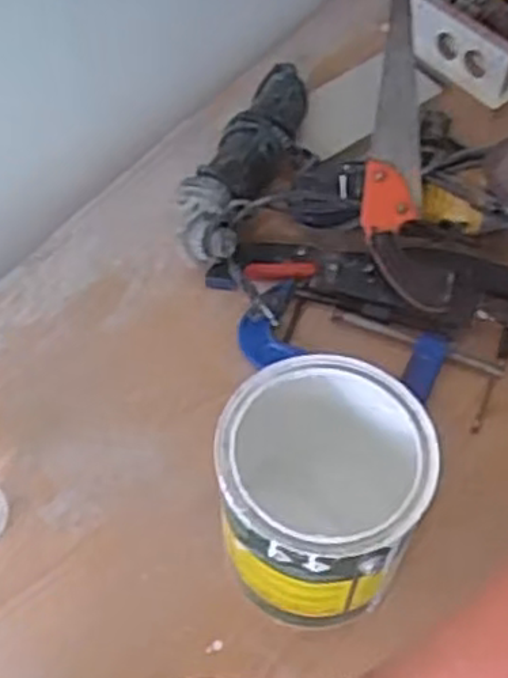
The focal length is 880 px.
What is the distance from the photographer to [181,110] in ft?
5.188

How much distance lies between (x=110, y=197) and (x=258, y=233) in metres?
0.184

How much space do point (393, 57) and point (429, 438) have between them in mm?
513

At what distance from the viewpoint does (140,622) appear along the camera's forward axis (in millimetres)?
788

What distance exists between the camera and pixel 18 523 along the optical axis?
2.766 feet

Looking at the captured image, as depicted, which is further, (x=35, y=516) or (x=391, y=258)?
(x=391, y=258)

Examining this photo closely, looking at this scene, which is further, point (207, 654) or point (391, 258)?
point (391, 258)

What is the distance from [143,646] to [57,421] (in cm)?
24.1

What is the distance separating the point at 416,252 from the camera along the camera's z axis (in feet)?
3.126

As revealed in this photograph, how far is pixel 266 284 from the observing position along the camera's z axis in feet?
3.215

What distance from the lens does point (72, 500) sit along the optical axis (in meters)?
0.847

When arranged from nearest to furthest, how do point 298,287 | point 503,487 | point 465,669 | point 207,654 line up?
1. point 465,669
2. point 207,654
3. point 503,487
4. point 298,287

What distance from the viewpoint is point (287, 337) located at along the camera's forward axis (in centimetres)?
94.7

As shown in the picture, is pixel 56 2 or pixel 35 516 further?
pixel 56 2

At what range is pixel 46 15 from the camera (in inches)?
50.59

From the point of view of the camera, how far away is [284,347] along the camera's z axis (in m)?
0.924

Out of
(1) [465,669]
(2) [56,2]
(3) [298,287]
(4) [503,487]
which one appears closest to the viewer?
(1) [465,669]

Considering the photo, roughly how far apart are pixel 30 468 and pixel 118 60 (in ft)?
2.601

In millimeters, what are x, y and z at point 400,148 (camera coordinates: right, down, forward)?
(156, -204, 956)

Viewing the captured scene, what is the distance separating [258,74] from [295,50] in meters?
0.055

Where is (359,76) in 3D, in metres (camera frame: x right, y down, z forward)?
(0.136, -0.340, 1.155)

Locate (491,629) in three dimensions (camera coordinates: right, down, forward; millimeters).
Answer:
(106, 130, 395)

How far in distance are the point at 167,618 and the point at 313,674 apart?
0.459ft
